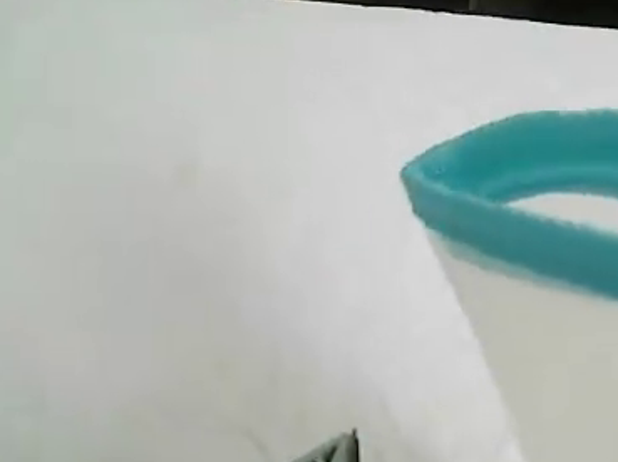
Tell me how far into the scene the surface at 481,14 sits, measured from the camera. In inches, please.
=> 50.9 in
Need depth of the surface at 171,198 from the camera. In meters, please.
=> 0.420 m
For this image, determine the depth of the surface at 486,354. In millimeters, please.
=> 324 mm
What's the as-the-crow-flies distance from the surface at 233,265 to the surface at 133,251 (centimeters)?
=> 5.4 cm
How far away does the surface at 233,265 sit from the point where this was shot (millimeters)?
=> 382 mm
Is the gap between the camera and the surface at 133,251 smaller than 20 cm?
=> no
